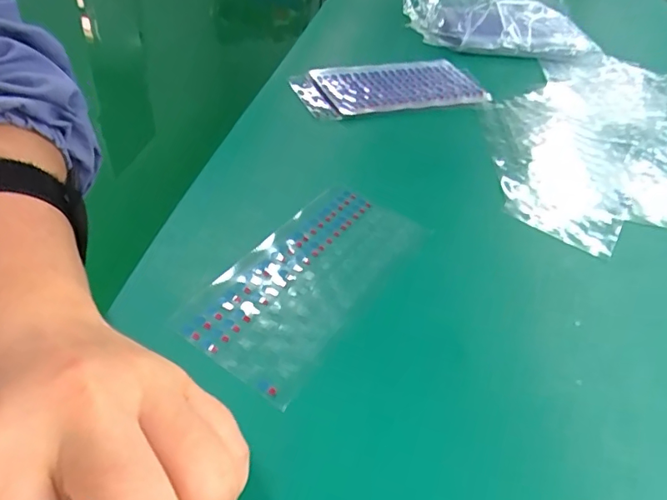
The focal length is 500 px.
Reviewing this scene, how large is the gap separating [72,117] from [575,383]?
0.269 m

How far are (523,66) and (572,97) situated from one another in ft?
0.220

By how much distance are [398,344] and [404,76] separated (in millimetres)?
254

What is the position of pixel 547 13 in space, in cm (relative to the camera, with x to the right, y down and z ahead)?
(20.7, -22.9, 48.5)

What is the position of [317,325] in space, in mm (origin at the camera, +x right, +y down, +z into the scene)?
(-7, 34, 226)

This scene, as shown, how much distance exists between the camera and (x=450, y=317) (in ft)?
0.767

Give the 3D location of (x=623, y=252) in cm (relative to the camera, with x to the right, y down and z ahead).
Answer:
(16.6, 0.1, 28.8)

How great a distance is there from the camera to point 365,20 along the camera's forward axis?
0.674 m

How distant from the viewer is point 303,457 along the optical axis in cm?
18.3

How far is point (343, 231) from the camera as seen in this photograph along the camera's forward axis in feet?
0.874

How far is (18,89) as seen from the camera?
225 millimetres

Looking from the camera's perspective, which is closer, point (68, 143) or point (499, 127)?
point (68, 143)

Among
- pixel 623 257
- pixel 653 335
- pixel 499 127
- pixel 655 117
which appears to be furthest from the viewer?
pixel 655 117

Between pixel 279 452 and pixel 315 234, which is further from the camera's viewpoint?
pixel 315 234

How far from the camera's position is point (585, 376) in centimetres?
21.8

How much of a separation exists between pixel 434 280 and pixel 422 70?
0.228m

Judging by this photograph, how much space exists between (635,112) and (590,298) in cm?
24.9

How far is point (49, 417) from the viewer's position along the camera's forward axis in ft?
0.387

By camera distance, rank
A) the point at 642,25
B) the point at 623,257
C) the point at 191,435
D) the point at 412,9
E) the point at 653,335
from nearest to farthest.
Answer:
the point at 191,435
the point at 653,335
the point at 623,257
the point at 412,9
the point at 642,25

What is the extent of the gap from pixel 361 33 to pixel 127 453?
0.687 metres

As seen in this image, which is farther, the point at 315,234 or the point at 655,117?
the point at 655,117

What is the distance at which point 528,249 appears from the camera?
0.276 metres

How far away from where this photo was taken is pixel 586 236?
0.291 m
